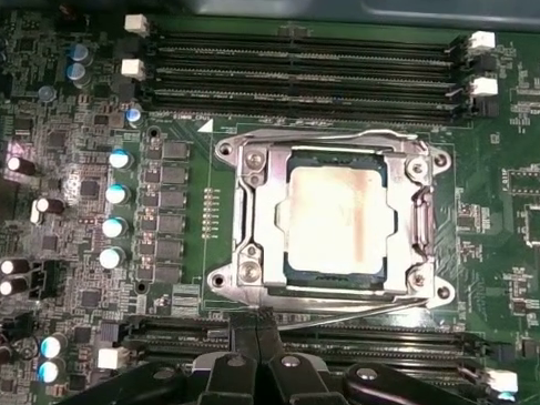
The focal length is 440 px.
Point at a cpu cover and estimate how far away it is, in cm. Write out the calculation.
Pixel: (257, 210)
Endpoints: (234, 220), (432, 220)
Size in the image = 432 − 234 = 198 px
Actual size ≈ 8.3 cm
Distance from the camera = focal length × actual size / size in the image = 440 × 8.3 / 198 = 18.4 cm
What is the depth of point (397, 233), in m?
0.180
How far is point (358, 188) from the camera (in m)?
0.182
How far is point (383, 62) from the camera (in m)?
0.197
